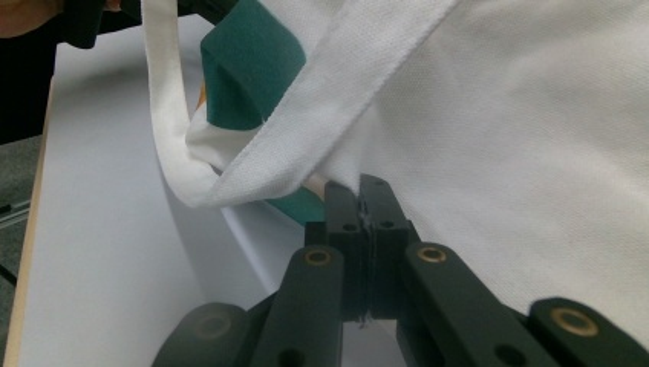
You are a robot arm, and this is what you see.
Input: How far is the handle strap at (x=306, y=115) away from the point at (x=458, y=331)? (in centimetres) Reply in plain English.
Output: Straight-line distance, the handle strap at (x=306, y=115) to the point at (x=458, y=331): 6.3 cm.
Input: Determine the distance from the point at (x=470, y=40) to the point at (x=123, y=158). (in centimetres) Use a full sentence.
Output: The distance from the point at (x=470, y=40) to the point at (x=123, y=158) is 22.1 cm.
Input: which one closer to camera, the handle strap at (x=306, y=115) or the point at (x=458, y=331)? Use a full sentence.
Output: Of the handle strap at (x=306, y=115) and the point at (x=458, y=331), nearest the camera position is the point at (x=458, y=331).
Input: distance from camera to the point at (x=123, y=158)? (in centimetres) Use a full sentence.
Output: As far as I can tell, the point at (x=123, y=158) is 22.2 cm from the camera.
Input: Camera-to-point at (x=458, y=352) range? (in centimetres) Use a full sentence.
Output: Looking through the camera, the point at (x=458, y=352) is about 4.8 cm away.
Input: What is the distance between the camera and the point at (x=238, y=262)? (in centimetres) Use a full sentence.
Output: The estimated depth of the point at (x=238, y=262) from the camera is 16.2 cm.
